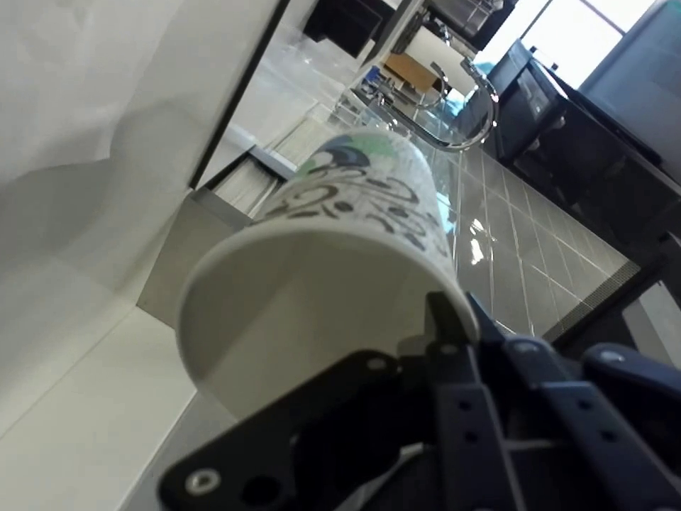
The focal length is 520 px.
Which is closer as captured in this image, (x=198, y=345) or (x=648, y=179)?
(x=198, y=345)

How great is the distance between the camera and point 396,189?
163 millimetres

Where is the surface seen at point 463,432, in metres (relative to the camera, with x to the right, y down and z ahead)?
(0.021, 0.030, 0.088)

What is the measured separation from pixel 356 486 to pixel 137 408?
16.23 inches

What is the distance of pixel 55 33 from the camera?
6.37 inches

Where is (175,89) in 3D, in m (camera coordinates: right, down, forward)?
(-0.088, -0.089, 0.283)

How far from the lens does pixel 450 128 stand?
5.384ft

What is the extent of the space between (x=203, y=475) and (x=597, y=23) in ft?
14.689

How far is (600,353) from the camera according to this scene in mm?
117

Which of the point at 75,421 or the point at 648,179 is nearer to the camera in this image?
the point at 75,421

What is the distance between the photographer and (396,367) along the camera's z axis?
0.399ft

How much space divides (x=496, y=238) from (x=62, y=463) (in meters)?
1.115

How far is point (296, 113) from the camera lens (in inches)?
27.14

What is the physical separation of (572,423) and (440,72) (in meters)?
1.726

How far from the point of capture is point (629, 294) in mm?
817

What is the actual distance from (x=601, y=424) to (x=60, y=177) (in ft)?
0.739

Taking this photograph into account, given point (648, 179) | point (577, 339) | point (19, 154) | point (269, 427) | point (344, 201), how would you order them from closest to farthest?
point (269, 427) < point (344, 201) < point (19, 154) < point (577, 339) < point (648, 179)

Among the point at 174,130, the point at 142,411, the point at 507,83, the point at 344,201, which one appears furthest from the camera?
the point at 507,83

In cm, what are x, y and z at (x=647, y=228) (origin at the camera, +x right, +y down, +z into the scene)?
(106.6, -9.5, 176.8)

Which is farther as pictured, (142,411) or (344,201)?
(142,411)

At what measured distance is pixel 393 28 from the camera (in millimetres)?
1387

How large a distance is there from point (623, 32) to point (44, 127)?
4.385 meters

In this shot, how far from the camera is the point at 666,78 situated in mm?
2883
